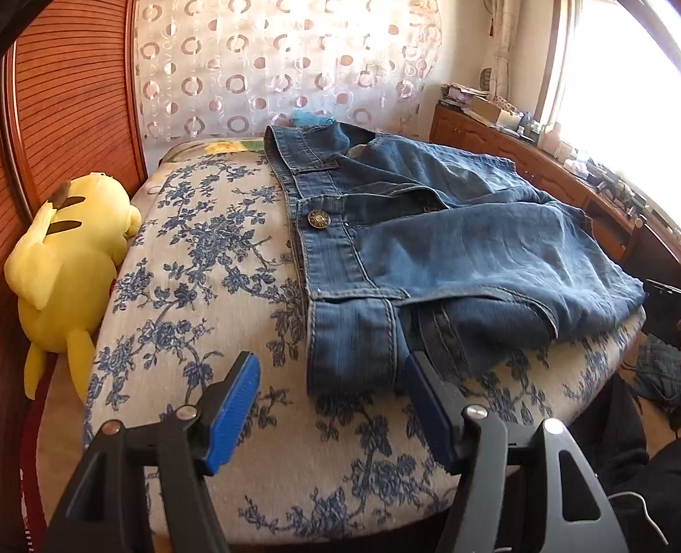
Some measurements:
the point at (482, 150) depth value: 1.62 meters
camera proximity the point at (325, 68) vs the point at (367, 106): The point at (325, 68)
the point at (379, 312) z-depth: 0.15 meters
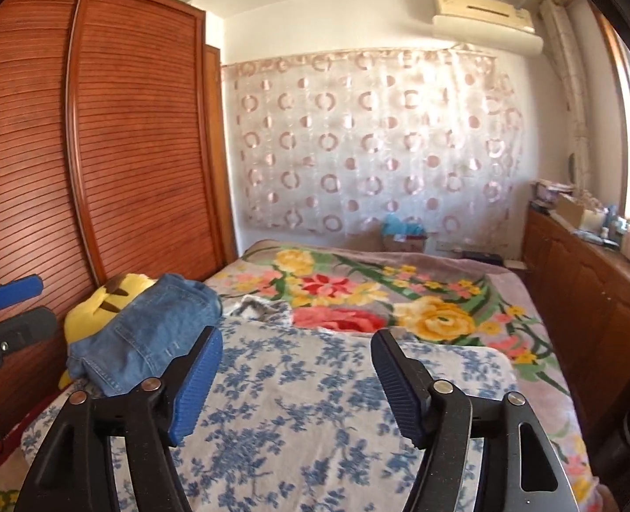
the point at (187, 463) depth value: 0.22 meters
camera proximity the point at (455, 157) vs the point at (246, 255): The point at (246, 255)
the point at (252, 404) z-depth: 0.31 meters
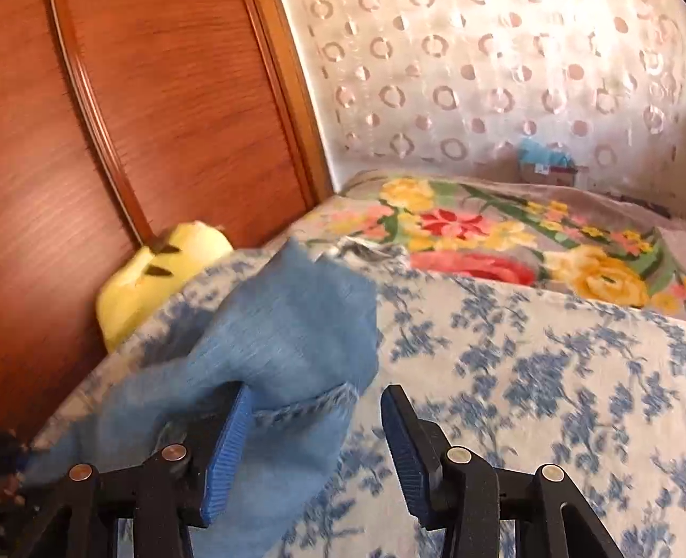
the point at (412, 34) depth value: 1.45 meters
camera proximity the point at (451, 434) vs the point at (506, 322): The point at (451, 434)
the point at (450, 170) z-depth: 1.87 meters
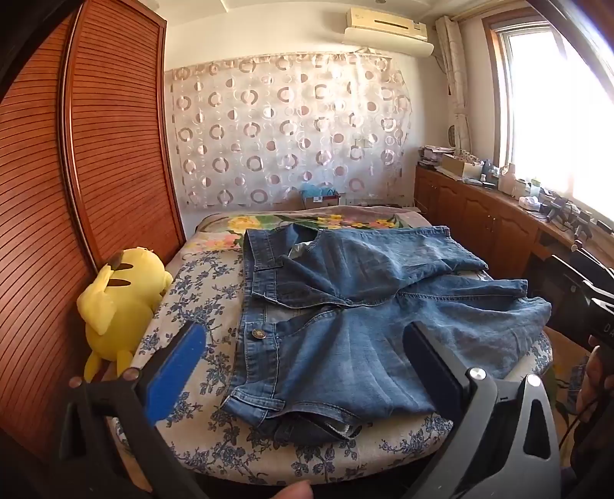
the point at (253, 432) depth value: 0.20 meters
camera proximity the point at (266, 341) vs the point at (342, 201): The point at (266, 341)
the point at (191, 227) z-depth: 2.24 meters
